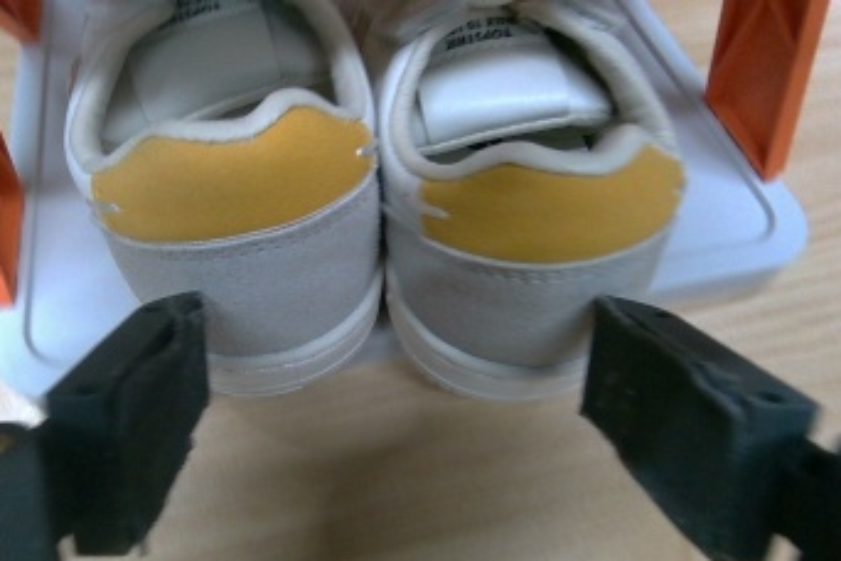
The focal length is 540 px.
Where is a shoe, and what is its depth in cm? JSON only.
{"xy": [222, 158], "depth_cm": 8.0}
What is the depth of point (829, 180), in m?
0.19
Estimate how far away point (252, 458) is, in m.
0.14
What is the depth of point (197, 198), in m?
0.08
